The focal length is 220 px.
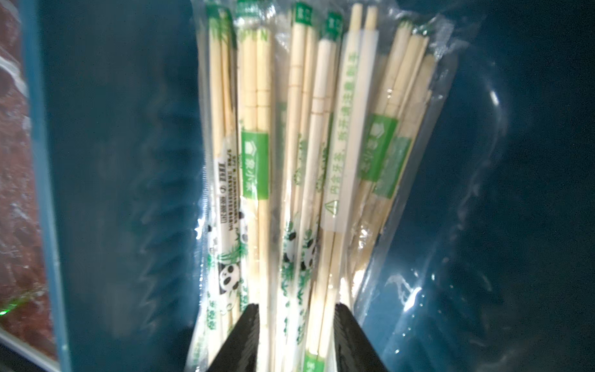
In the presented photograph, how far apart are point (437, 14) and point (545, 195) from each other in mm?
71

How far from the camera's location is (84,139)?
6.8cm

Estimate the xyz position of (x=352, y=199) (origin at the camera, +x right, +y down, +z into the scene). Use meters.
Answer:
(0.025, 0.006, 0.097)

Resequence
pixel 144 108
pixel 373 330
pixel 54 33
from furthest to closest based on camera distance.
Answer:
pixel 373 330 → pixel 144 108 → pixel 54 33

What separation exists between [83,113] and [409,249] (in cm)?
14.1

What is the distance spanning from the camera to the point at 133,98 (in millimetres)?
78

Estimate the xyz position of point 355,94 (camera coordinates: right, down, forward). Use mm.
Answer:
(22, -32, 82)

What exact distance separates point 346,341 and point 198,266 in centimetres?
10.4

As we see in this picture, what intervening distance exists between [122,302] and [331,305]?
98 mm

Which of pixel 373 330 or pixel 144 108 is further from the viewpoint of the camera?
pixel 373 330

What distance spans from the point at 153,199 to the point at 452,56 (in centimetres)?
14.0

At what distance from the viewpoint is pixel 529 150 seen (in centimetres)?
8.3

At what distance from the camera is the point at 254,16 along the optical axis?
0.08m

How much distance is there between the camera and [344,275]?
0.11 meters

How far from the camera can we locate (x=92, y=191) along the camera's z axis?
74 millimetres

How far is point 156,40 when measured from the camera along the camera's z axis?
77 millimetres

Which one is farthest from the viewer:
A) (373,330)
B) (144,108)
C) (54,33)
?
(373,330)

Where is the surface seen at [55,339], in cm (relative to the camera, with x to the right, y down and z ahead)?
(-9.1, 5.4, 8.0)

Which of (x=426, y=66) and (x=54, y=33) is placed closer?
(x=54, y=33)

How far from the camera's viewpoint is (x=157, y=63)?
0.08 meters

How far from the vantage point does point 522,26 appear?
7.2cm

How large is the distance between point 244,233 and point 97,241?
5.5 cm

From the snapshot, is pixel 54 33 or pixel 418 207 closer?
pixel 54 33
